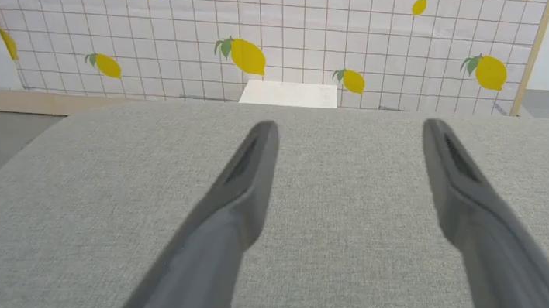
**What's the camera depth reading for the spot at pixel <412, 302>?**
218 millimeters.

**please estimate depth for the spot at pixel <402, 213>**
271 millimeters.

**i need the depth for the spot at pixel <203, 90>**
987 millimeters.

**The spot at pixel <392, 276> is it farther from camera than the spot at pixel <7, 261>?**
No.

